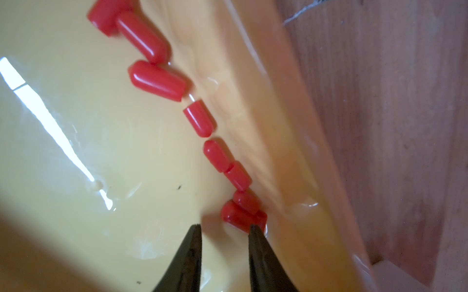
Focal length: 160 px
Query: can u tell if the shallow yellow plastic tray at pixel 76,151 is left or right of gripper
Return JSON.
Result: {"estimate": "left"}
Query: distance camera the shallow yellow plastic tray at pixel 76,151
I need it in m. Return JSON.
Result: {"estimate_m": 0.08}
